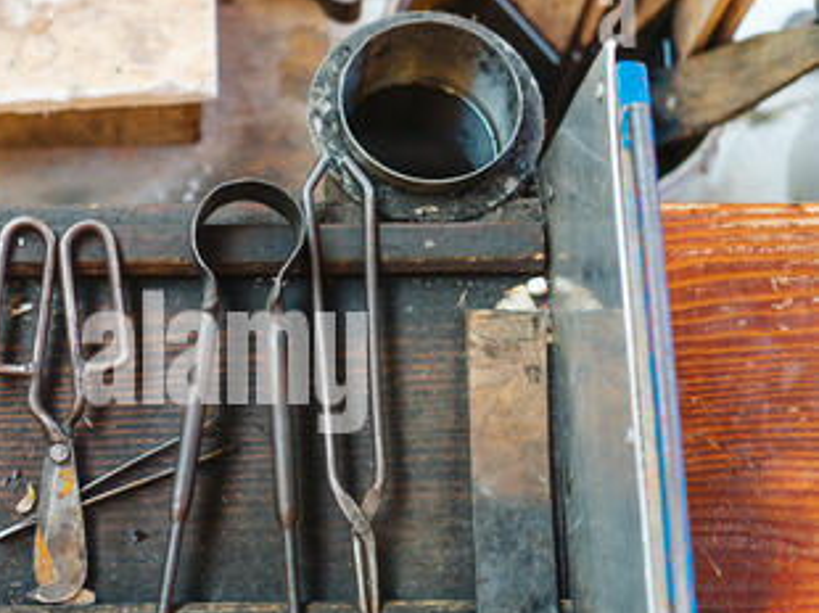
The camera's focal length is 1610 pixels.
Measured from the camera, the metal cylinder container is 1.056 m away.
The range from the camera to the dark wooden plank seen at (233, 244) is 0.981 m.
Of the spot at (783, 178) and the wooden board seen at (231, 513), nearest the camera position is the wooden board seen at (231, 513).
The range from the camera to the metal jacks tool seen at (199, 408) is 0.946 m.
The segment joining the metal jacks tool seen at (199, 408) and the dark wooden plank seen at (233, 244) has a length of 0.107 m.
